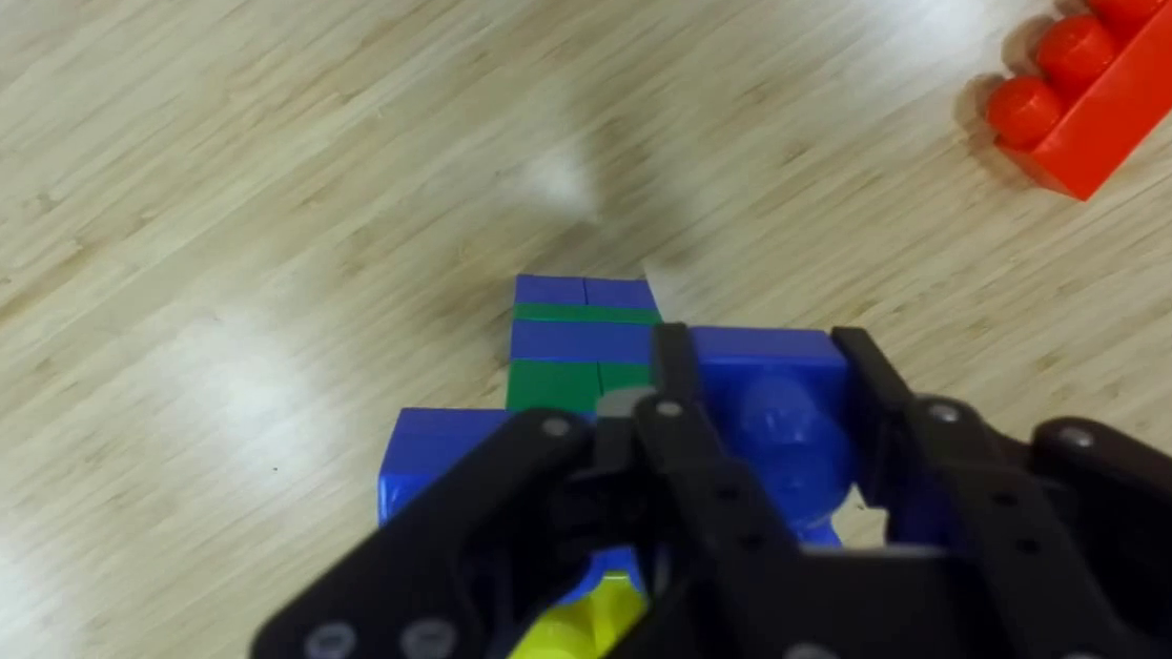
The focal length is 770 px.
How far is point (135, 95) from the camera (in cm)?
31.9
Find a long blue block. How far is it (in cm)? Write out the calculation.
Location: (610, 292)
Endpoints: (586, 294), (652, 294)
Size in the image = 652 - 586 = 66 px
Real size ≈ 3.0 cm
Distance = focal length * real size / size in the image = 770 * 3.0 / 66 = 35.0 cm
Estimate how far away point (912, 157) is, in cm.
36.5
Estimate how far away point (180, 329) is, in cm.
35.4
